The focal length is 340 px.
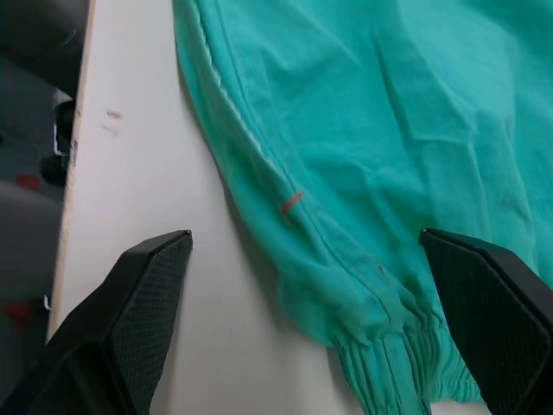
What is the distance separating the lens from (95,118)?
0.113 meters

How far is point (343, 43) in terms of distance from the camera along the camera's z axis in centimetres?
13.2

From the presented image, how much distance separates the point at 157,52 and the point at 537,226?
164 millimetres

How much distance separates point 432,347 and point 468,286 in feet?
0.130

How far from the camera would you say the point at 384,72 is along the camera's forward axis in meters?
0.133

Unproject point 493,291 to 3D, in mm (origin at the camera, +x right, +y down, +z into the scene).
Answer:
(46, 17, 70)

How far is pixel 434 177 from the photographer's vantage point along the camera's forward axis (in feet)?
0.388

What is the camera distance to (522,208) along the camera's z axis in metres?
0.136

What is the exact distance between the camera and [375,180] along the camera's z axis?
117mm

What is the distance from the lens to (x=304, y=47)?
0.415 feet

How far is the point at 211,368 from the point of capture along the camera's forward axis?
10.6 centimetres

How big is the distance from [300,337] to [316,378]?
0.058ft

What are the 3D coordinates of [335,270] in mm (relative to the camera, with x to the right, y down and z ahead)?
(18, 18, 101)

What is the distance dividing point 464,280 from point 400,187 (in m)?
0.042

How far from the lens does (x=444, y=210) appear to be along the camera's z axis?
114mm

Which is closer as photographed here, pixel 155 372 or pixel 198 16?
pixel 155 372

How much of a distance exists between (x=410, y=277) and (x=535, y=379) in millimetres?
51

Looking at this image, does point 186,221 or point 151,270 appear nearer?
point 151,270

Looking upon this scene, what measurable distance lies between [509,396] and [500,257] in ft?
0.089

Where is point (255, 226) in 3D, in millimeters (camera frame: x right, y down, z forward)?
(-5, 5, 100)
